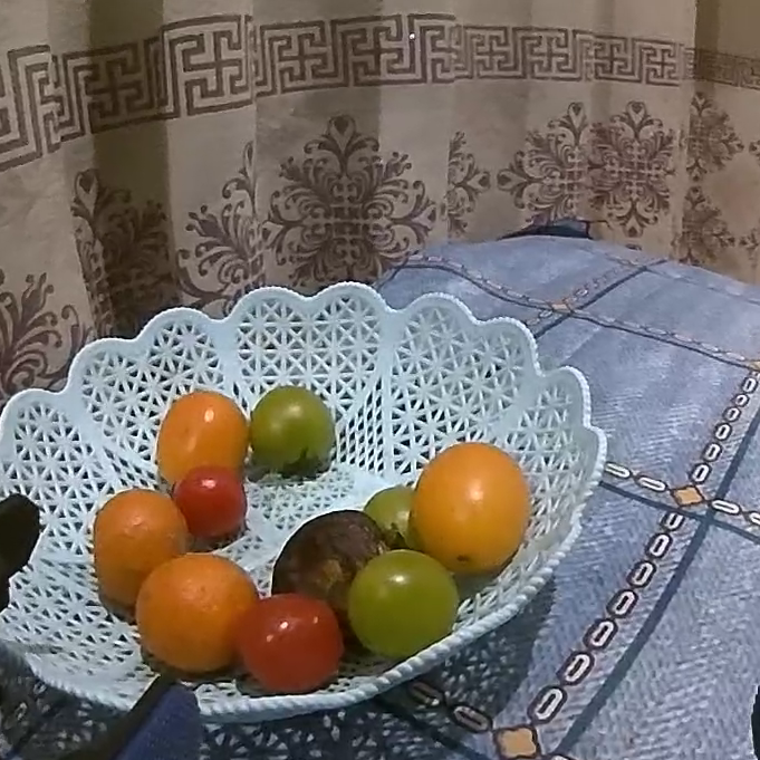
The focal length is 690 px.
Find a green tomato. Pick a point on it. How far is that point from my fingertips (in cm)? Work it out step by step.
Where the fingertips would meet: pixel (481, 673), depth ≈ 12.9 cm
Green tomato: pixel (403, 596), depth ≈ 17.4 cm
Forward = object depth − fingertip depth = 17.4 − 12.9 = 4.5 cm
Right of the fingertips ≈ -2.0 cm
Down from the fingertips ≈ -0.8 cm
Distance = √(forward² + right² + down²) = √(4.5² + (-2.0)² + (-0.8)²) = 5.0 cm
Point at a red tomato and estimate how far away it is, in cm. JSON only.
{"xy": [291, 646], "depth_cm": 17.2}
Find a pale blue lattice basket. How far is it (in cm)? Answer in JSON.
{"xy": [415, 380], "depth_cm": 28.8}
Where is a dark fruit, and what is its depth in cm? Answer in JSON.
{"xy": [323, 556], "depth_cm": 20.0}
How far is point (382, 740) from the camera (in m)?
0.181
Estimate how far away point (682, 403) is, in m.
0.317
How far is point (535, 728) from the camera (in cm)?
18.8
